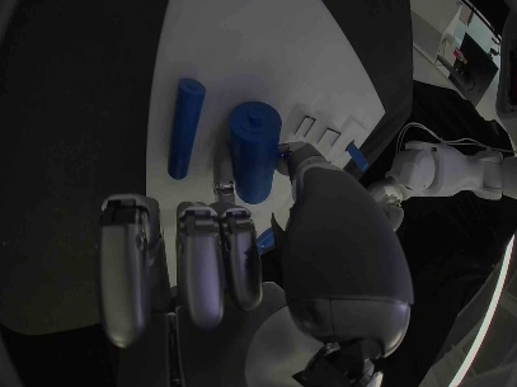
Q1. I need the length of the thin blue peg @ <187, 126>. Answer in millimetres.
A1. 49 mm.

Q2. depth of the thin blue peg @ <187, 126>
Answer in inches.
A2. 3.2 in.

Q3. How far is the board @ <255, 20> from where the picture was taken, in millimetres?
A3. 76 mm.

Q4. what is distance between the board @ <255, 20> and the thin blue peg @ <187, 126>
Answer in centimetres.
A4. 5.8 cm.

